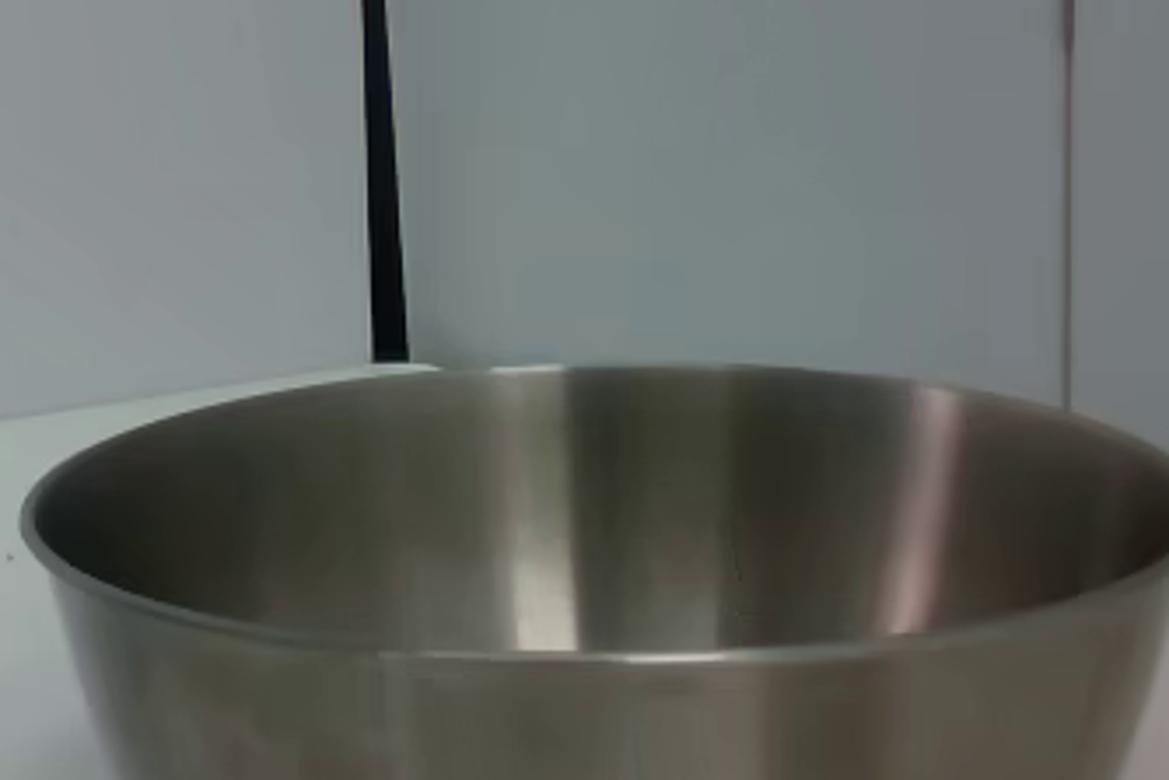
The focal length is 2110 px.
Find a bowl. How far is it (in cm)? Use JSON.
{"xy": [617, 683], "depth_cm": 32.4}
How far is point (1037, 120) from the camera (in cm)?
67.5
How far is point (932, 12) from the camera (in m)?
0.708
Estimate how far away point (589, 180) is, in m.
0.890
